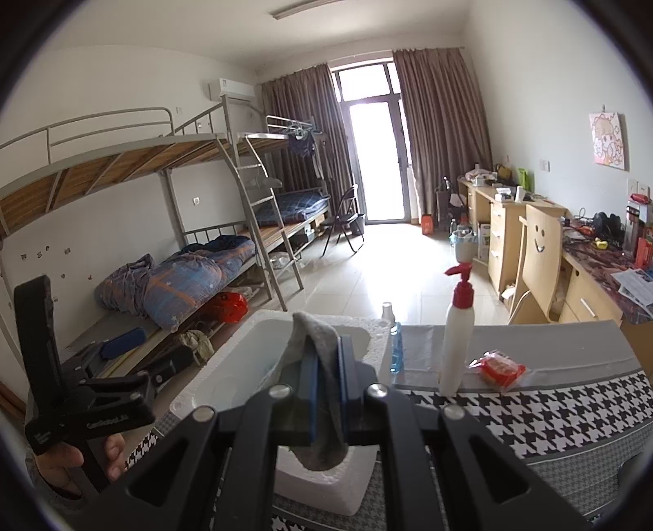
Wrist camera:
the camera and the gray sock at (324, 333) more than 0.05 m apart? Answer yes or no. Yes
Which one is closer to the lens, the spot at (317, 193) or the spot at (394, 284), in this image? That's the spot at (394, 284).
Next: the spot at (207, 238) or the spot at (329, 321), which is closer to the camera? The spot at (329, 321), it seems.
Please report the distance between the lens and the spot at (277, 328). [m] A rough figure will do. It's about 0.3 m away.
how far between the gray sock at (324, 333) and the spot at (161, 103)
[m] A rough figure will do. It comes to 3.1 m.
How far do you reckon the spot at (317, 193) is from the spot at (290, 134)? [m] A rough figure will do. That's roughly 1.2 m.
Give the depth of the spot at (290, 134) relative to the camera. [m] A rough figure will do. Around 2.5 m.
